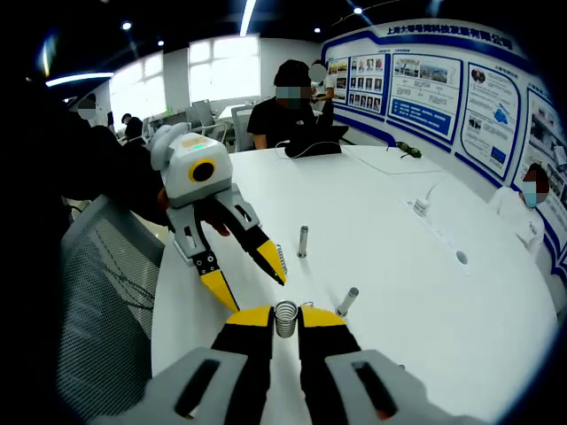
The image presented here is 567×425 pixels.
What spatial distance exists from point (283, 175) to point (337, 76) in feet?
13.18

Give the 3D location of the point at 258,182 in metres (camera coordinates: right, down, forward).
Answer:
(-0.076, -0.097, 0.492)

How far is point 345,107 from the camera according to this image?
3.21 m

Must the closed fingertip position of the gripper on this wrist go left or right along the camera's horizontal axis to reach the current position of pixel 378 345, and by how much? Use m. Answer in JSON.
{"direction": "right", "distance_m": 0.113}

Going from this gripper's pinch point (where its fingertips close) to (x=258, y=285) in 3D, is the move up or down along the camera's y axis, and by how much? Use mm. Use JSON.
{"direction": "down", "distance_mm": 34}

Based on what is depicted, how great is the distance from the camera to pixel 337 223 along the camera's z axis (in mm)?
362

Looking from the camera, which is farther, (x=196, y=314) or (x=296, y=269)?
(x=296, y=269)

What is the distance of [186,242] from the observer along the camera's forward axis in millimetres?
164

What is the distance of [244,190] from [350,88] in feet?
11.99

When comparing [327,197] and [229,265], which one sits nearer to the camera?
[229,265]

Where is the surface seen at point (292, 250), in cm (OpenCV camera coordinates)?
(1.0, 5.2, 30.9)

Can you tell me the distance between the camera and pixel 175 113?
127.79 inches

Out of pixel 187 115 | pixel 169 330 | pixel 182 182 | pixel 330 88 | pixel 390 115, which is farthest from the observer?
pixel 187 115

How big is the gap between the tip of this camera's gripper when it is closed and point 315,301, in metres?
0.12

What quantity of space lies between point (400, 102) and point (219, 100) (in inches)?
149.65

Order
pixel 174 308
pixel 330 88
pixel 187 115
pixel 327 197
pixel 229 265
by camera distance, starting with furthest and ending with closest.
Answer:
pixel 187 115, pixel 330 88, pixel 327 197, pixel 229 265, pixel 174 308

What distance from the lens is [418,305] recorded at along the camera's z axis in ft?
0.69

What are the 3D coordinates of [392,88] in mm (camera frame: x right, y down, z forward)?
(1518, -1886, 1879)

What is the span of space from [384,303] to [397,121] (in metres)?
2.77

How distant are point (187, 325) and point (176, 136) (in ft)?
0.76

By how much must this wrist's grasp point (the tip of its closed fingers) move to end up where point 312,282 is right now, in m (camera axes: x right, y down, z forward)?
(0.033, 0.030, 0.134)

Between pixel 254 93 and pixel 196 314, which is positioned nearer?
pixel 196 314

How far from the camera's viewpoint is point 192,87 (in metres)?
3.14

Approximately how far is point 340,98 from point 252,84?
2.07 metres

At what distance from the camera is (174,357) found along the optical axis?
154mm

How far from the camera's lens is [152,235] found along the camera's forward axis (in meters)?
0.29

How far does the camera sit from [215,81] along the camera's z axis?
322.7cm
